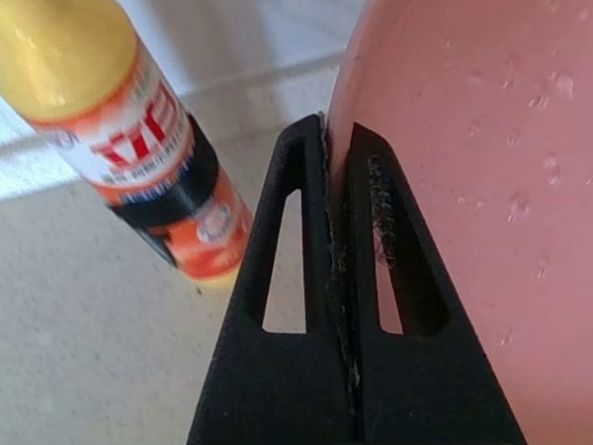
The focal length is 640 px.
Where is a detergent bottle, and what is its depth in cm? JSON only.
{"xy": [103, 112], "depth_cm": 23.4}
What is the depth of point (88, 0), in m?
0.224
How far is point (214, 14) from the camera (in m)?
0.370
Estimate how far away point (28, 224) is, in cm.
45.5
